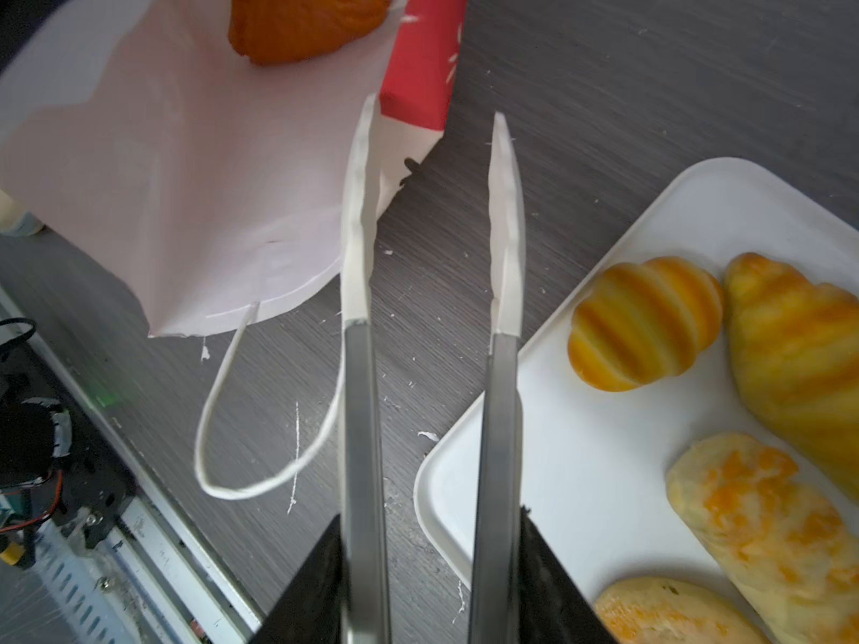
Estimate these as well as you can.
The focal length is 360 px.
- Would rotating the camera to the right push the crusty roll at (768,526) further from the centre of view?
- no
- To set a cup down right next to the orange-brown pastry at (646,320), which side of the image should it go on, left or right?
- right
